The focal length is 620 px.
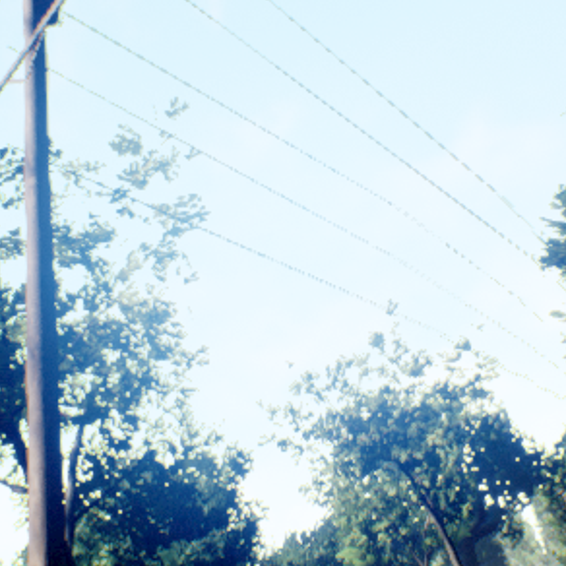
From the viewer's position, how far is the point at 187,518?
62832 mm

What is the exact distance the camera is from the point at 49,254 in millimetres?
4813

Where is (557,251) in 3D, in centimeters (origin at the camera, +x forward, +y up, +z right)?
(2412, 141, 1097)

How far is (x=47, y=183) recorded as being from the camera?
5.17m

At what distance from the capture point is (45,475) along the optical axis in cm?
398

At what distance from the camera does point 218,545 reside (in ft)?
185

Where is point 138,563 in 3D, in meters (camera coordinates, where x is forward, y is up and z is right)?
(56.99, -23.39, -12.12)

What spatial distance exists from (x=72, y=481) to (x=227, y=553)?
1562 inches

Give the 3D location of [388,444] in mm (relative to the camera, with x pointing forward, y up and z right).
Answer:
(48689, -11965, 8222)

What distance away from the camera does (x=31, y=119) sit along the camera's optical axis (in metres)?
5.48

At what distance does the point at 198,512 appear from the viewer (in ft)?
200

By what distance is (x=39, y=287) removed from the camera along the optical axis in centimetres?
463

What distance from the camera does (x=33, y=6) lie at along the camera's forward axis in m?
6.29
